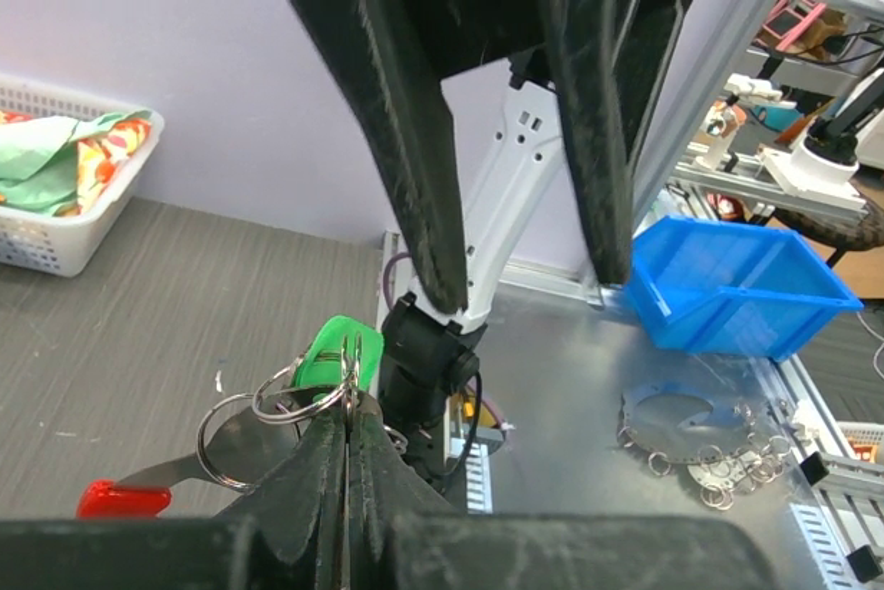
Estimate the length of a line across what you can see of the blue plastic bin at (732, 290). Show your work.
True size ≈ 18.2 cm
Edge pixels: (737, 354), (751, 225)
Size in the image = √((751 - 737)² + (354 - 225)²) = 130 px
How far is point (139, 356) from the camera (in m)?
0.631
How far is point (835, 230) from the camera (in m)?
1.464
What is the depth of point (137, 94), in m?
0.761
